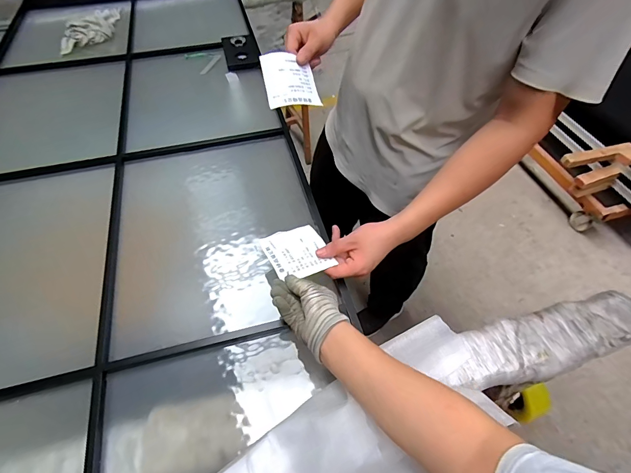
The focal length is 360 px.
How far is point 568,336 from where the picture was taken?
1.921 feet

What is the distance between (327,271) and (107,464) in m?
0.39

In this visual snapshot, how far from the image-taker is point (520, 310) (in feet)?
5.28

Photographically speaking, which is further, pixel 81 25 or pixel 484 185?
pixel 81 25

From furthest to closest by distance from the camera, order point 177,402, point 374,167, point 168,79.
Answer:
point 168,79 → point 374,167 → point 177,402

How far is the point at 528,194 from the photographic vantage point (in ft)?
6.74

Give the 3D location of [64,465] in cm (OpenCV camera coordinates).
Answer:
(-32.9, 30.0, 46.9)

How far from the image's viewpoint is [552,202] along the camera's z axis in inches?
78.54

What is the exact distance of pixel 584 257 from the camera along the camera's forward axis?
179.4cm

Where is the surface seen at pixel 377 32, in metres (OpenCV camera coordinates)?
(0.111, -0.367, 0.644)

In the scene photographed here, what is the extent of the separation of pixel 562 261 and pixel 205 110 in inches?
69.91

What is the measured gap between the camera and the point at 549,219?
192.7 centimetres

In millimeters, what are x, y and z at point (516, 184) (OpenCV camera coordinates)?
(1173, -302, 2088)

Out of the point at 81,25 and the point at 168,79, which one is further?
the point at 81,25

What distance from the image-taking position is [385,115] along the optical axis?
2.298 ft

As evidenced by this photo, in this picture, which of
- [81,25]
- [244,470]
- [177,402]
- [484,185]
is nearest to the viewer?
[244,470]

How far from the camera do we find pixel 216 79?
3.337ft

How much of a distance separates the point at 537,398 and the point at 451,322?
0.83 metres

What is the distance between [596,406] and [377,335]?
825mm

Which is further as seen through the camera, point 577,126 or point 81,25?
point 577,126

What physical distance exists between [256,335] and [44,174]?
663 mm

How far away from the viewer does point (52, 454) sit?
1.570 feet

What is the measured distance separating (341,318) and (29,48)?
1342 mm
